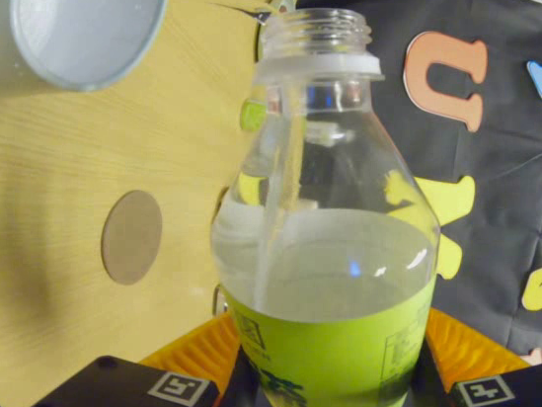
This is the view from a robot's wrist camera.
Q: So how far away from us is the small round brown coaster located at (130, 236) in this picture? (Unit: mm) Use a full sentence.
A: The small round brown coaster located at (130, 236) is at a depth of 368 mm.
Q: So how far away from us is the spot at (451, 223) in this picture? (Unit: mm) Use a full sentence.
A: The spot at (451, 223) is at a depth of 801 mm.
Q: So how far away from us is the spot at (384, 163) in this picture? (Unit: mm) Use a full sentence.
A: The spot at (384, 163) is at a depth of 79 mm.
